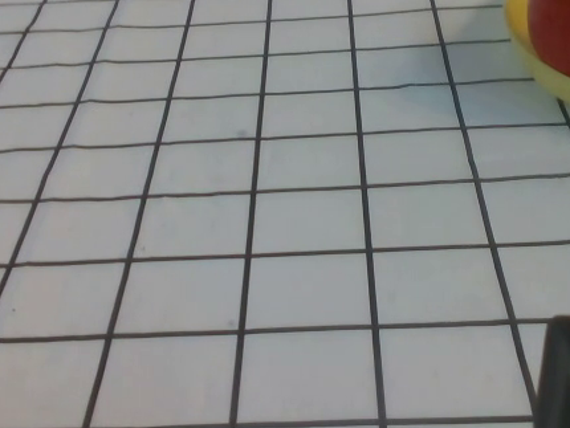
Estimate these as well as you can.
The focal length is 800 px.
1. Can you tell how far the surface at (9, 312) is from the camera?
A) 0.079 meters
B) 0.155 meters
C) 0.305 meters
C
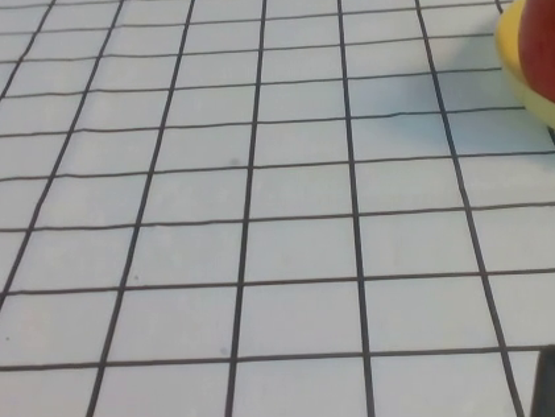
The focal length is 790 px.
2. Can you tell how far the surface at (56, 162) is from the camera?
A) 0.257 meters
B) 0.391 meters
B
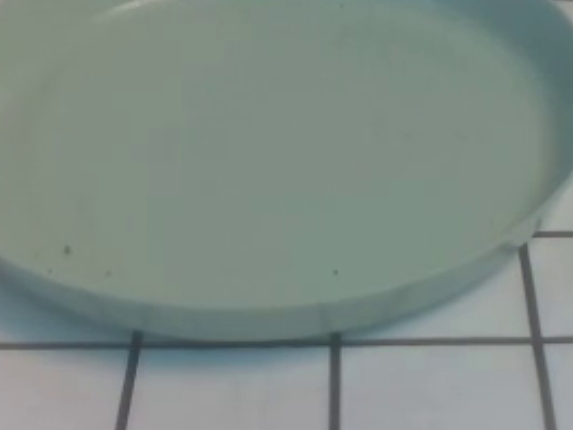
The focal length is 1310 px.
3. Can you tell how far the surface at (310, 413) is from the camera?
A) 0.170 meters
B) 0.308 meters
B
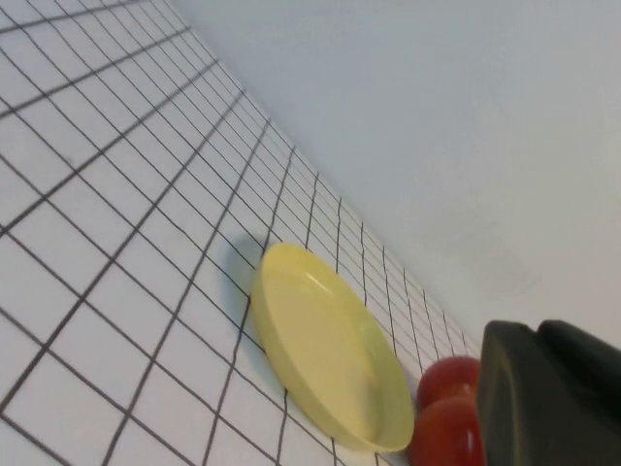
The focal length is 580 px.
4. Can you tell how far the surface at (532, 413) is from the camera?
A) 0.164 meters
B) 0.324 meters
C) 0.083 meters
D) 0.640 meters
C
